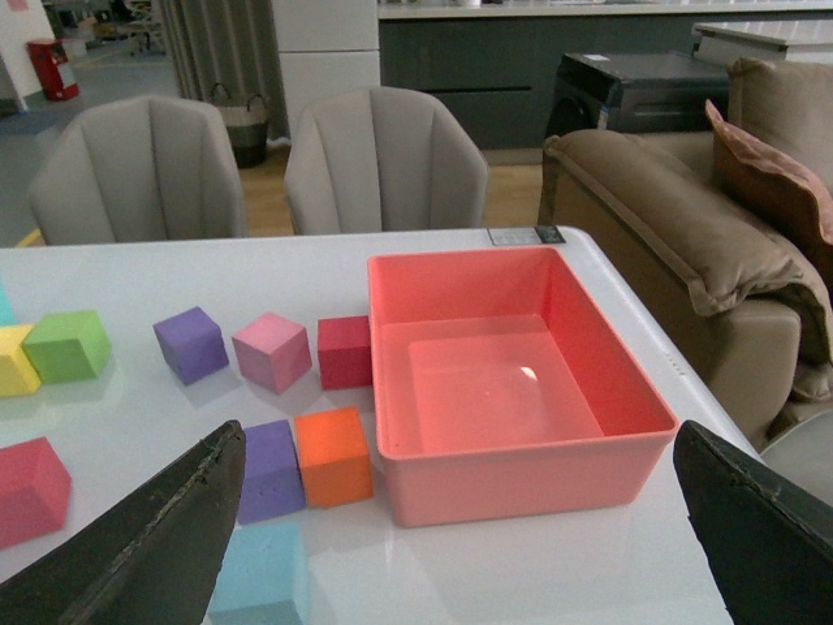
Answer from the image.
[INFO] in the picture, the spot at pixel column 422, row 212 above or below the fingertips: Above
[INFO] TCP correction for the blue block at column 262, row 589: Left by 0.113 m and down by 0.265 m
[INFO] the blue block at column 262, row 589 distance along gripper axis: 0.134 m
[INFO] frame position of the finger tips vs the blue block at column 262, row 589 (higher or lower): Higher
